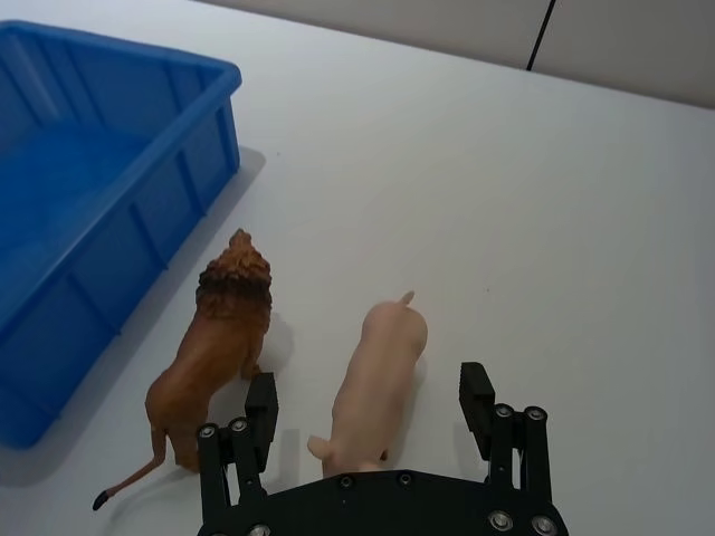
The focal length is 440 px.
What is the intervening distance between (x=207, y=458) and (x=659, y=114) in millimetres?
458

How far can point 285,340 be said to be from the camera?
237mm

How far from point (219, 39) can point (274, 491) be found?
43.1cm

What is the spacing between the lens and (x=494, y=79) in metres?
0.42

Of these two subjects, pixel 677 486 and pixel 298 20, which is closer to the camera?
pixel 677 486

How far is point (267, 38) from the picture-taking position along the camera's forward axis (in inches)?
17.73

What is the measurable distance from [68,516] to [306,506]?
0.14 m

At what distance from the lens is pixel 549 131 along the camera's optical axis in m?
0.37

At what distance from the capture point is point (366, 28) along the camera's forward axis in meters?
0.47

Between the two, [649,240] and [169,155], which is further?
[649,240]

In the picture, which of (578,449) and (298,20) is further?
(298,20)

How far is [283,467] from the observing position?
197 mm

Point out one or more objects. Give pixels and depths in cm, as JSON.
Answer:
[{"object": "pink doll", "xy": [387, 335], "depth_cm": 19.9}, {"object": "lion doll", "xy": [217, 335], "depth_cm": 17.7}]

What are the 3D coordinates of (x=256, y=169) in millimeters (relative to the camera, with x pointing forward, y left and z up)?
(324, 73, 73)

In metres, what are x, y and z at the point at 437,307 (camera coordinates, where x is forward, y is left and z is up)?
(0.254, -0.047, -0.023)

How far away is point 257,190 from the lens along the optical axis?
12.20 inches

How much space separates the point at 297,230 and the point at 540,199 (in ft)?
0.58

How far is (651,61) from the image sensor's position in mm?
394
